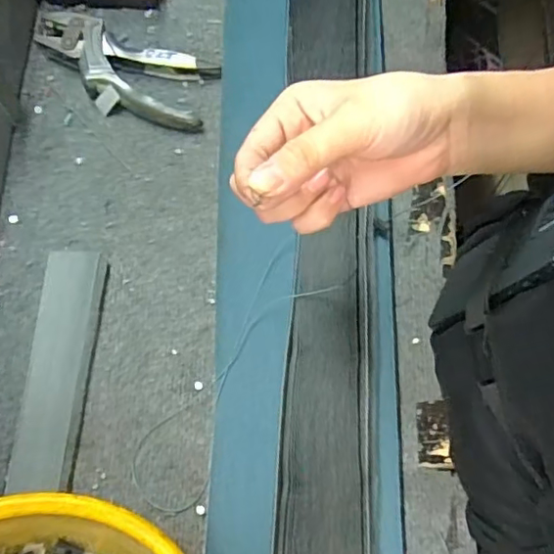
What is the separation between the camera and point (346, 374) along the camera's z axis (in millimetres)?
432

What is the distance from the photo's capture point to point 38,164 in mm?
543

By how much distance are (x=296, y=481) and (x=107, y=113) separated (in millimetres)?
377

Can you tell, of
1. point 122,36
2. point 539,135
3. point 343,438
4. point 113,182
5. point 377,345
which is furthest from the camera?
point 122,36

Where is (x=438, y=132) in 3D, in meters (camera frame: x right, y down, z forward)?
(0.082, -0.072, 0.294)

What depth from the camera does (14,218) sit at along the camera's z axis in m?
0.525

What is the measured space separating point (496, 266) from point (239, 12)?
389 millimetres

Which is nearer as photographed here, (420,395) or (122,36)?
(420,395)

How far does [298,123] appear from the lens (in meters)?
0.298

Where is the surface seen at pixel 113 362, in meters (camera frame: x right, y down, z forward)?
(-0.132, 0.070, 0.470)

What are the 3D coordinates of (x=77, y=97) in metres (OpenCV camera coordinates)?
(-0.187, -0.168, 0.566)

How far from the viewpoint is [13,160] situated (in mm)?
545

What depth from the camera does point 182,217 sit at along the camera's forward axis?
20.49 inches

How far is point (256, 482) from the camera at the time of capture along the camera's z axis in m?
0.417

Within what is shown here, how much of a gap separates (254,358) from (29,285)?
20.7cm

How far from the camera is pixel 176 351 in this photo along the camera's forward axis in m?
0.475

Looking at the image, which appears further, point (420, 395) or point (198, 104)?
point (198, 104)

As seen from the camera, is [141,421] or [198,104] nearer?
[141,421]

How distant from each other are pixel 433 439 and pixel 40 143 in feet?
1.428

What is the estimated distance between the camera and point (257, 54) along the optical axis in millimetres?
583

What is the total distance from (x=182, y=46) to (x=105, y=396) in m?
0.347

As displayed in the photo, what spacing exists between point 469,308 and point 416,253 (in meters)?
0.122

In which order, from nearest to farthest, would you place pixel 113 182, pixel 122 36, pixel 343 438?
pixel 343 438 → pixel 113 182 → pixel 122 36
